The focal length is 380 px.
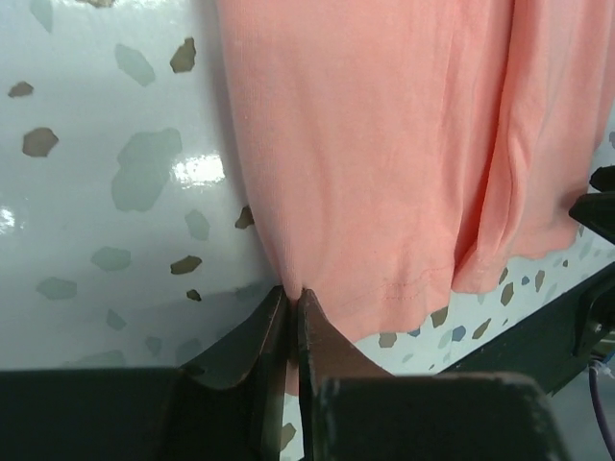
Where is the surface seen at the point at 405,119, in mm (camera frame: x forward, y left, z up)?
(153, -38, 47)

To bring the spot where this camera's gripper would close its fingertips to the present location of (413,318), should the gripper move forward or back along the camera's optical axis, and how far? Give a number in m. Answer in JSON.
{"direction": "forward", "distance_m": 0.041}

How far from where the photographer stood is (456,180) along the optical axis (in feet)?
0.580

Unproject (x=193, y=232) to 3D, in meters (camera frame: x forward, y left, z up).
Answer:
(0.124, 0.040, 0.000)

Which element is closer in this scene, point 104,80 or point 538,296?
point 104,80

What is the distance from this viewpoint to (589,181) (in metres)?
0.250

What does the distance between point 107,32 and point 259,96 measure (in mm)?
43

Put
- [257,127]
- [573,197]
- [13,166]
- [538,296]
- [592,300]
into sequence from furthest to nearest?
[592,300] > [538,296] > [573,197] > [257,127] > [13,166]

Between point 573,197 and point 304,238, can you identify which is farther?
point 573,197

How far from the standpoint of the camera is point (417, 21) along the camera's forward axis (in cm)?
14.1

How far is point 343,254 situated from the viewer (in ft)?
0.520

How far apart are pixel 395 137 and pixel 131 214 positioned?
0.104 m

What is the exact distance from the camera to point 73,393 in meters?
0.032

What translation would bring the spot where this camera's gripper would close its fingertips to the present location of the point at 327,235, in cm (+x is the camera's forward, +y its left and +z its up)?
(0.2, -1.4, 2.4)

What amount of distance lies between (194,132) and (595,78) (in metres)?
0.223

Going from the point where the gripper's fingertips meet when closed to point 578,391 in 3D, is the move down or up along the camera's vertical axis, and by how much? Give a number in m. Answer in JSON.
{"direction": "down", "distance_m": 0.151}

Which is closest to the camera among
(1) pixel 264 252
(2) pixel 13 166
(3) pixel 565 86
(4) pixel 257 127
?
(2) pixel 13 166

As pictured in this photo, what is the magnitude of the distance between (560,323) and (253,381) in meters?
0.346

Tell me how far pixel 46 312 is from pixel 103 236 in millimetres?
27

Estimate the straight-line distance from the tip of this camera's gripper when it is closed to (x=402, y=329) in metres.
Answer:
0.072

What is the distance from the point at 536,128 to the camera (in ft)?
0.612

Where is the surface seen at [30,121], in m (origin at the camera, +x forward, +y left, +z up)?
(0.092, 0.070, 0.028)

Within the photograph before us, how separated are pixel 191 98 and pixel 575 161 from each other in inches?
8.83

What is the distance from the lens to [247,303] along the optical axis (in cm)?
14.5

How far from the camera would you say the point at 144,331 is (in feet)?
0.414

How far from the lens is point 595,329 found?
35.4 cm
